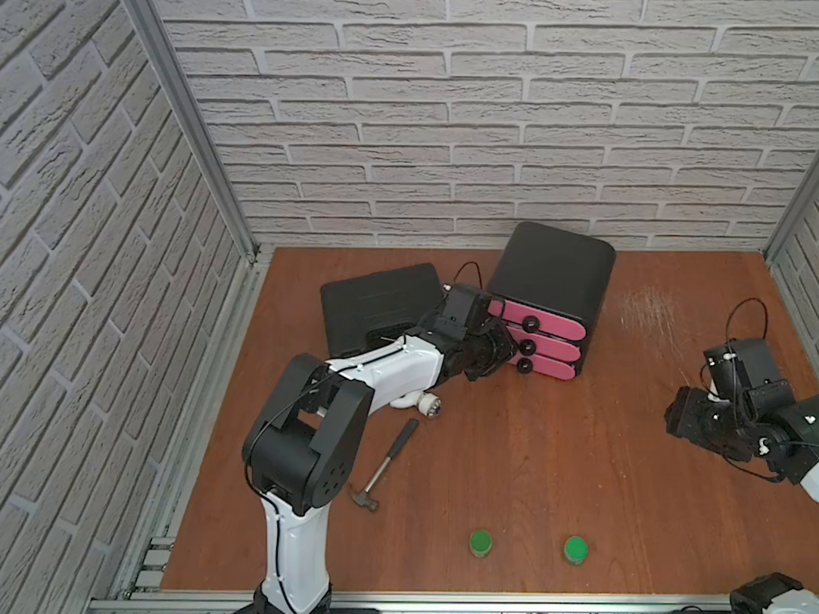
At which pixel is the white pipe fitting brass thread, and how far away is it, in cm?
(430, 403), 94.8 cm
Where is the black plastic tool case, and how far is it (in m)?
(367, 301), 1.070 m
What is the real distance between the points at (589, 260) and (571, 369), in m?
0.201
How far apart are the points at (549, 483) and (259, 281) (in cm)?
75.2
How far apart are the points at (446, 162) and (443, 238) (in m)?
0.201
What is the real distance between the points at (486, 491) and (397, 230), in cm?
61.5
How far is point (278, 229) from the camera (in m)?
1.233
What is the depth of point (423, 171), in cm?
111.2
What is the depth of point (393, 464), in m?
0.917
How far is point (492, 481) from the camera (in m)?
0.904
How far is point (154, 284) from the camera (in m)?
0.910
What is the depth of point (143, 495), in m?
0.903
